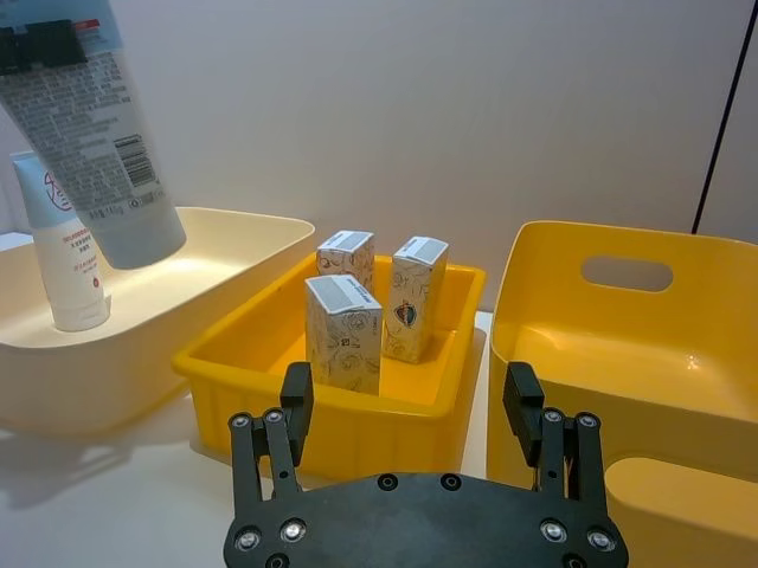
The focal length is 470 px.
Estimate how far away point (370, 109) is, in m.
0.501
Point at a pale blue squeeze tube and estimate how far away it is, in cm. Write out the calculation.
Pixel: (75, 109)
Endpoints: (34, 147), (138, 113)
Span in the image = sqrt((138 - 34)**2 + (147 - 113)**2) = 109 px
Real span ~ 5.3 cm
Distance = focal length * real span / span in the image = 470 * 5.3 / 109 = 22.9 cm
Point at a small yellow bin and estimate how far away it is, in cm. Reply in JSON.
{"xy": [409, 428], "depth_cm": 24.8}
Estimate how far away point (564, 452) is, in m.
0.141
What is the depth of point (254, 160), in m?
0.578
